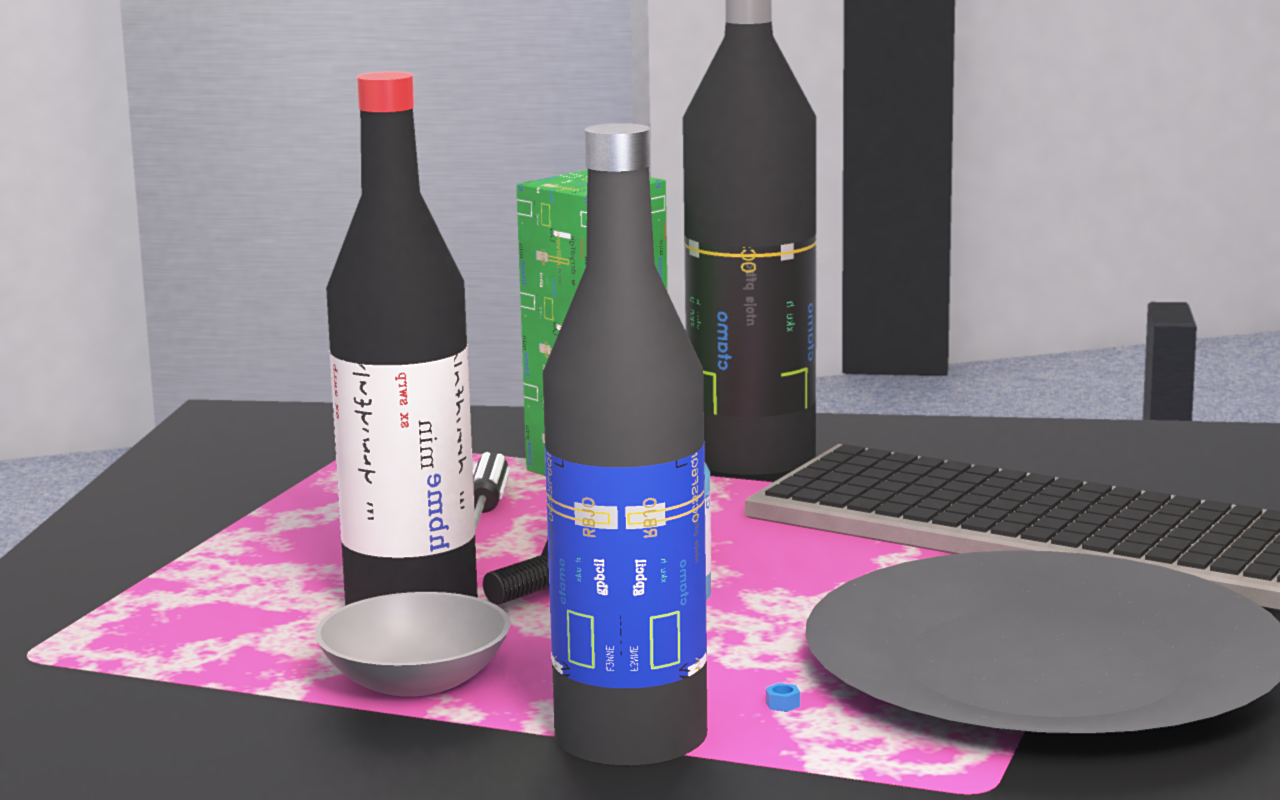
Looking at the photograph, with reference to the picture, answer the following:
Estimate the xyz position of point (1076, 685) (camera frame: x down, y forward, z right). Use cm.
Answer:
(14.6, 116.5, 22.3)

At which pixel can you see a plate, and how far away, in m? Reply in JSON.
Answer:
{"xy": [1047, 641], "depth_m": 1.222}

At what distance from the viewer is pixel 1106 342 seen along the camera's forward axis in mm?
4698

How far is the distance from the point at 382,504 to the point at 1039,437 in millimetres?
536

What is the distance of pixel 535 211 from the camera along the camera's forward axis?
58.06 inches

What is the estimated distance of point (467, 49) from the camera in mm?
3145

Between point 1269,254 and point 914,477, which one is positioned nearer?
point 914,477

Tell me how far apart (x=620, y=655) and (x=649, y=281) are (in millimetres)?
178

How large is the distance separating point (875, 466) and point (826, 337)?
3050mm

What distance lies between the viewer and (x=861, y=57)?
4.364 m

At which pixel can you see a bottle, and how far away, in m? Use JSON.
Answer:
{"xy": [752, 250], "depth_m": 1.479}

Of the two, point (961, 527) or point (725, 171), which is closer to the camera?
point (961, 527)

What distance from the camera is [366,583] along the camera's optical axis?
50.16 inches

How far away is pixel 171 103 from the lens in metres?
3.227

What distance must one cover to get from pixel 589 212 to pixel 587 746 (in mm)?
258

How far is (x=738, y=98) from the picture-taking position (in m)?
1.461

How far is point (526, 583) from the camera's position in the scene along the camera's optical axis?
4.218 feet

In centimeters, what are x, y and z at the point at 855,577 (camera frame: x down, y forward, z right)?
(10.4, 133.1, 12.6)

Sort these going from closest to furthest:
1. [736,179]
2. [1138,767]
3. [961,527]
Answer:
[1138,767], [961,527], [736,179]
